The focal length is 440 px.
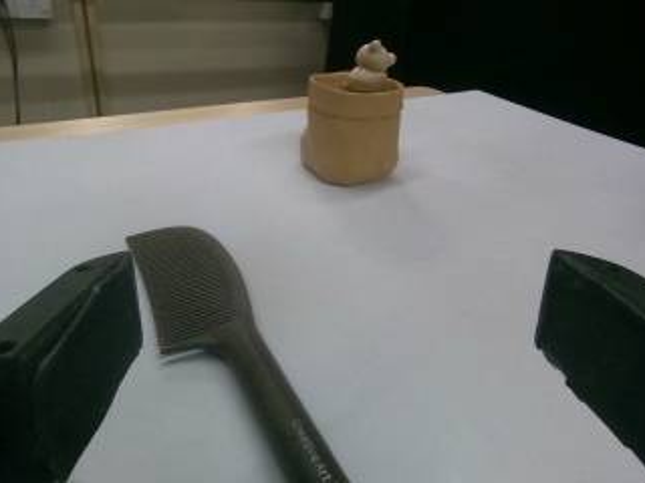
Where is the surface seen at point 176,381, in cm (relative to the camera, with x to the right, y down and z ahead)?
(-6.4, 6.2, 18.7)

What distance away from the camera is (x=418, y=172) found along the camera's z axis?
412 mm

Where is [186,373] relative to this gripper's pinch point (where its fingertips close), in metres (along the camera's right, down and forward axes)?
(-0.063, 0.053, 0.079)

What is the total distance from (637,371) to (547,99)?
3.769 ft

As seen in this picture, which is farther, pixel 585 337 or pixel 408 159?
pixel 408 159

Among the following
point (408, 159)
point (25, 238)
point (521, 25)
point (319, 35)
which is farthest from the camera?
point (319, 35)

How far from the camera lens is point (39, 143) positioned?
350mm

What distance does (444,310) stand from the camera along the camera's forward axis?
0.26 m

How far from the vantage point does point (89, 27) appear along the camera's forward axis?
1.22 metres

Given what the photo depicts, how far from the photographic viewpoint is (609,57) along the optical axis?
0.93 meters

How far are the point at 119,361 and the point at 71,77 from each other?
4.790ft

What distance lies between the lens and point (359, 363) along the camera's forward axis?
0.21 metres

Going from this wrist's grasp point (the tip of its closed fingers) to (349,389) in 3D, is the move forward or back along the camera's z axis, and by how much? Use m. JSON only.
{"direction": "forward", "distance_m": 0.087}

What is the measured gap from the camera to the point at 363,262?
282 mm

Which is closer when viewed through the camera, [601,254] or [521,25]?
[601,254]

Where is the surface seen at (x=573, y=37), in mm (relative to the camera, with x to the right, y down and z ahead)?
(544, -445, 984)

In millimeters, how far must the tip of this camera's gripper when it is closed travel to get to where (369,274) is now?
162

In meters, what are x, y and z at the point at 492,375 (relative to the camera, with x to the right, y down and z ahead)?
(0.084, 0.066, 0.221)

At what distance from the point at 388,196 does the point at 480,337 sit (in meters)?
0.15

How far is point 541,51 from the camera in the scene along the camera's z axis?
1050mm

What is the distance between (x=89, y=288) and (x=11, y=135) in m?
0.44

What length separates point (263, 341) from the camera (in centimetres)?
20.3

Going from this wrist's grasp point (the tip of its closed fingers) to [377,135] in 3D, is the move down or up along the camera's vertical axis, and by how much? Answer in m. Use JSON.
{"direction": "up", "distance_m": 0.090}

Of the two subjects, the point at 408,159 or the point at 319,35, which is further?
the point at 319,35

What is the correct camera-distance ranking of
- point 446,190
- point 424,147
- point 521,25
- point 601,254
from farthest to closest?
point 521,25 > point 424,147 > point 446,190 > point 601,254

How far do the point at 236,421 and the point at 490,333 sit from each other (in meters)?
0.15

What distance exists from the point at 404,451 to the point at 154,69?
4.951 feet
